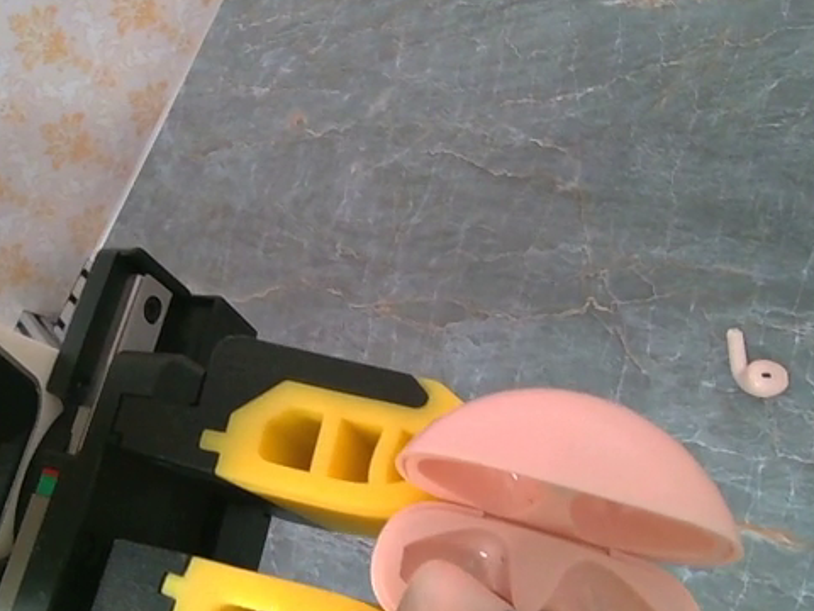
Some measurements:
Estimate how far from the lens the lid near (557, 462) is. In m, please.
The lid near (557, 462) sits 0.089 m from the camera.

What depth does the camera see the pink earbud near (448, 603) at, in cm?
Seen from the camera, the pink earbud near (448, 603) lies at a depth of 9.8 cm.

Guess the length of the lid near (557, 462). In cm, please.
The longest measurement of the lid near (557, 462) is around 4.0 cm.

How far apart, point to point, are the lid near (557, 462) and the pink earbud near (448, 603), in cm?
Straight-line distance, the lid near (557, 462) to the pink earbud near (448, 603): 2.7 cm.

